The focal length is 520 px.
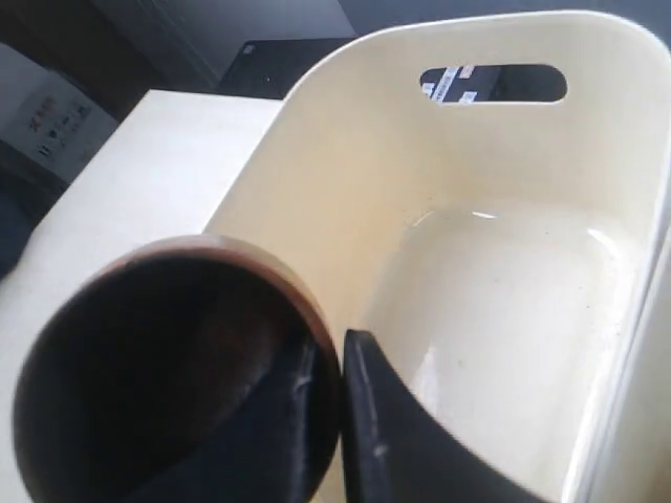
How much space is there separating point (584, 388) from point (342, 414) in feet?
0.723

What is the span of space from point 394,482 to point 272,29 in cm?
108.1

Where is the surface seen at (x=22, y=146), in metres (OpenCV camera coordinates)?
(-0.736, -0.198, 1.235)

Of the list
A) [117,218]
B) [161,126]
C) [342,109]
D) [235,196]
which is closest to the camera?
[235,196]

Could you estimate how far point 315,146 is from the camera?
0.963ft

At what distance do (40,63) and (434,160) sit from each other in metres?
1.326

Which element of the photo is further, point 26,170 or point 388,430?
point 26,170

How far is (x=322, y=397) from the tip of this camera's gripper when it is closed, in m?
0.028

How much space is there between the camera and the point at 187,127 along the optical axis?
23.78 inches

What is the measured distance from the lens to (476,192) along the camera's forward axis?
34.1cm

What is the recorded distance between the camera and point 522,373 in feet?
0.926

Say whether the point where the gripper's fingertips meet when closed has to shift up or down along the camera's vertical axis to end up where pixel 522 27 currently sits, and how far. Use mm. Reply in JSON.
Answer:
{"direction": "up", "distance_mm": 122}

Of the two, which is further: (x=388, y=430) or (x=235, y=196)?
(x=235, y=196)

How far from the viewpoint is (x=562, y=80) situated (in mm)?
254

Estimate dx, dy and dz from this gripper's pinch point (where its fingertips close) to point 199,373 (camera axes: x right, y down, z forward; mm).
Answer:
(-36, 7, 20)

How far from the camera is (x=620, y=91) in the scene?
214 mm

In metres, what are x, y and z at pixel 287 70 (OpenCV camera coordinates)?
(-0.079, -0.275, 0.894)

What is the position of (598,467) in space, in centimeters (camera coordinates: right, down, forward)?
(6.4, 5.8, 12.6)

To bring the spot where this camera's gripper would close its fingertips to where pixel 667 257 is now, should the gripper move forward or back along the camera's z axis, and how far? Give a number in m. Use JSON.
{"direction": "forward", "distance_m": 0.027}

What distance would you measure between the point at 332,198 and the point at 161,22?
1.181 m

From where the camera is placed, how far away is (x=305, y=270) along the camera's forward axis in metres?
0.300

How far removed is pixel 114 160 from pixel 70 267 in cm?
15.2

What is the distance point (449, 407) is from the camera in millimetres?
291

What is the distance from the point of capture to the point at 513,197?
33.0 centimetres

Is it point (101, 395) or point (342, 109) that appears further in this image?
point (342, 109)

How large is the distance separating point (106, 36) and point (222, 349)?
5.152ft

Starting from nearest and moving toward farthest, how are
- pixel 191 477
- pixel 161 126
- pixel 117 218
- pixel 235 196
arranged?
pixel 191 477 → pixel 235 196 → pixel 117 218 → pixel 161 126
